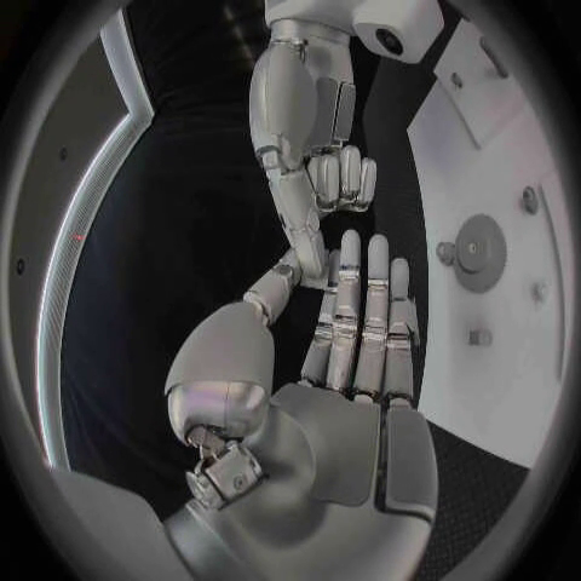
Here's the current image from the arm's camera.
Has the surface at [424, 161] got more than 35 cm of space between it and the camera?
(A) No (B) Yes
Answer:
A
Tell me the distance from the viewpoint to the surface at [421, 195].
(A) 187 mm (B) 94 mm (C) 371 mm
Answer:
A
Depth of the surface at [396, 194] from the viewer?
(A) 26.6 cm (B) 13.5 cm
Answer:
A
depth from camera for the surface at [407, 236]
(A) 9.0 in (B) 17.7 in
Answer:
A
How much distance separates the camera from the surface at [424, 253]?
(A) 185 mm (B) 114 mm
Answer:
A
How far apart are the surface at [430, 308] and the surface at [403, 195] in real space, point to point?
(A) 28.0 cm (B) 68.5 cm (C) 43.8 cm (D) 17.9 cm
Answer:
D
